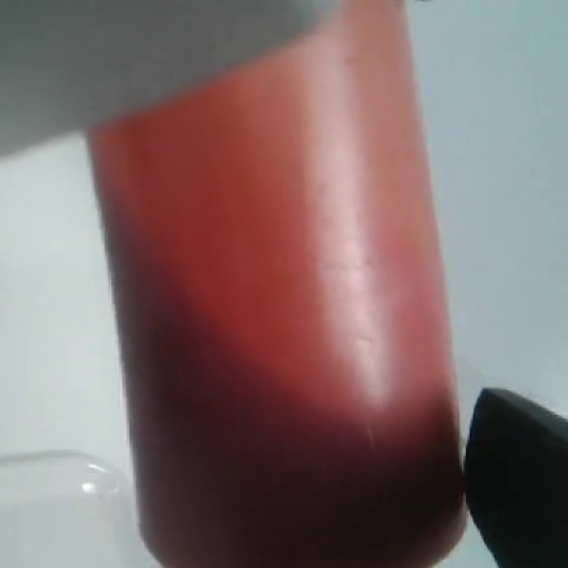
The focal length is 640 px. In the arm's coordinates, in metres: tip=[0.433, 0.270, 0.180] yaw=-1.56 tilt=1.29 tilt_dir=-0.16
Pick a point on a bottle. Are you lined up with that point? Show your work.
Bottle: at (279, 327)
Spot straight below the gripper: (200, 469)
Offset right in the picture ≈ -0.011 m (as if seen from straight overhead; perspective puts the point's pixel right of the landing spot)
Offset up in the picture ≈ -0.004 m
Picture right, in the arm's axes = (cos(yaw), sin(yaw)) = (cos(-1.56), sin(-1.56)) = (0.011, -1.000)
Picture up, in the arm's axes = (-sin(yaw), cos(yaw)) = (1.000, 0.011)
Move = offset right · picture right + offset up · picture up = -0.011 · (0.011, -1.000) + (-0.004) · (1.000, 0.011) = (-0.004, 0.011) m
Goal = tip + move = (0.433, 0.270) + (-0.004, 0.011) = (0.429, 0.281) m
Length of the move = √((-0.004)² + 0.011²) = 0.012 m
Lined up (within 0.02 m)? 0.012 < 0.02, so yes
